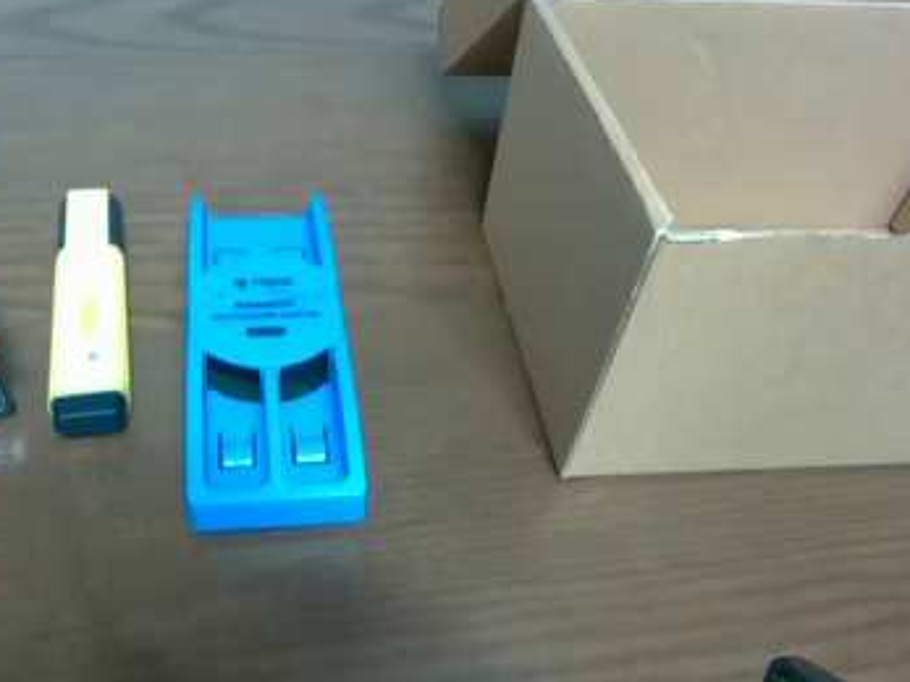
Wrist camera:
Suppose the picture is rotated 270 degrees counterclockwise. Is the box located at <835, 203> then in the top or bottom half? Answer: Bottom.
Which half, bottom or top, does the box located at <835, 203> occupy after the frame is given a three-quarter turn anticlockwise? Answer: Bottom.
